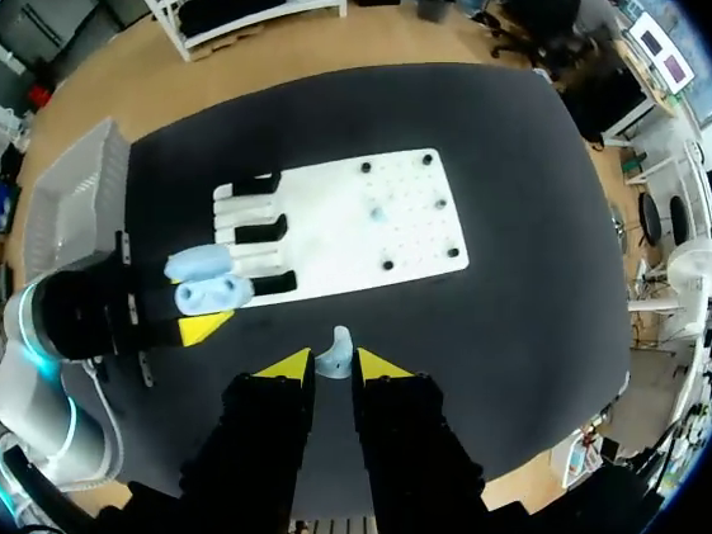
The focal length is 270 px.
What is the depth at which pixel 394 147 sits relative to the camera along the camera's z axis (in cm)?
32.3

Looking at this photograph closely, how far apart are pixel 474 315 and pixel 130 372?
500 mm

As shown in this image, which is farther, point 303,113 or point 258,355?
point 303,113

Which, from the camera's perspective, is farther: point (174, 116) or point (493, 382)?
point (174, 116)

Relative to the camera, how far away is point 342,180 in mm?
312

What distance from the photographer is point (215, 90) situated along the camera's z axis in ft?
3.733

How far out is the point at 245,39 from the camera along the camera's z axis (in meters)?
1.188

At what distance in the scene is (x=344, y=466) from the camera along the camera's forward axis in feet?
0.914

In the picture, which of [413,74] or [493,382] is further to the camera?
[413,74]

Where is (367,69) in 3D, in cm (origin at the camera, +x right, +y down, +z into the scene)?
(2.2, -31.2, 34.0)

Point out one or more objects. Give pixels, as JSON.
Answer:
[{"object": "small pale earbud", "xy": [334, 357]}]

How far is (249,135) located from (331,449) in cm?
43.6

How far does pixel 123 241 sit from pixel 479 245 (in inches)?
14.94

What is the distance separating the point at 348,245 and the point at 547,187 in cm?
31.9

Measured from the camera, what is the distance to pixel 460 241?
12.06 inches

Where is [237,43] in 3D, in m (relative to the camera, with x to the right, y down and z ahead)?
(-0.767, -1.476, 1.185)

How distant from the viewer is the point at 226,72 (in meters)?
1.154

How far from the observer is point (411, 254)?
303mm
